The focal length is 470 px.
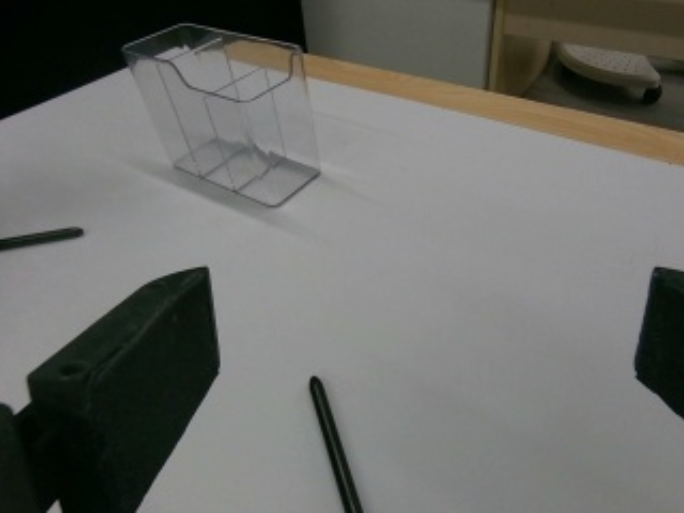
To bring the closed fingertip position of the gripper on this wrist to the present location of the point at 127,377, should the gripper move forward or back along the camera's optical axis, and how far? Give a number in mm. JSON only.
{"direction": "back", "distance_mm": 44}

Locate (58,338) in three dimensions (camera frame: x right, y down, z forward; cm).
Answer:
(-16.4, 4.8, 28.5)

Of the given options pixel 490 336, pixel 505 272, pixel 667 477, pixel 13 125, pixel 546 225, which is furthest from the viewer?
pixel 13 125

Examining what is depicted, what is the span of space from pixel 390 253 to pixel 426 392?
0.340ft

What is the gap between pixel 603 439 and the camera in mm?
200

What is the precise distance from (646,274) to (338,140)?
0.27 metres

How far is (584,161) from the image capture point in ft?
1.17

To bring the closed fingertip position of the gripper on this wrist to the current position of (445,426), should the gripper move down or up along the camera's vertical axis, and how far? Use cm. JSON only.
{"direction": "down", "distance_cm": 7.2}

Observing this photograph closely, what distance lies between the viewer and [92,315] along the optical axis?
0.30 m

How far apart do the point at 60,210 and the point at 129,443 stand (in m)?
0.37

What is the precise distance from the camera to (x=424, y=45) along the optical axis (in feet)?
4.83

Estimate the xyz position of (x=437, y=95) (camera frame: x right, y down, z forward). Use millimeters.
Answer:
(106, -178, 505)

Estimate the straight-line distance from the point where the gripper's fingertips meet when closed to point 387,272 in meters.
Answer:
0.18

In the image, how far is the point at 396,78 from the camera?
0.55 metres

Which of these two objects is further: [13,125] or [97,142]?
[13,125]

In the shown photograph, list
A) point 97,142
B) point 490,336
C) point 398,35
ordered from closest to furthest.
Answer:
point 490,336
point 97,142
point 398,35

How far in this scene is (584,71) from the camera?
163.5 centimetres

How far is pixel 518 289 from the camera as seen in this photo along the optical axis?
27.0cm

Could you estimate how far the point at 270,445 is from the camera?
0.721ft

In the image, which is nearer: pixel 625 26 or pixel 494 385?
pixel 494 385

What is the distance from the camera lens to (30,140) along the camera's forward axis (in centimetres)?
47.8

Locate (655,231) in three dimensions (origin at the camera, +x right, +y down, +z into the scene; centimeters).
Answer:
(20.9, -1.6, 29.0)

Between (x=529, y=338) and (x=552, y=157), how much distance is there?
18.8cm

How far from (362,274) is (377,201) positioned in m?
0.07

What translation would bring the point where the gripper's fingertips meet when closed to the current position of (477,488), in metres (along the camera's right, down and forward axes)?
(0.039, 0.091, 0.082)

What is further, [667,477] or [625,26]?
[625,26]

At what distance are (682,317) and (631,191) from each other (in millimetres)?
294
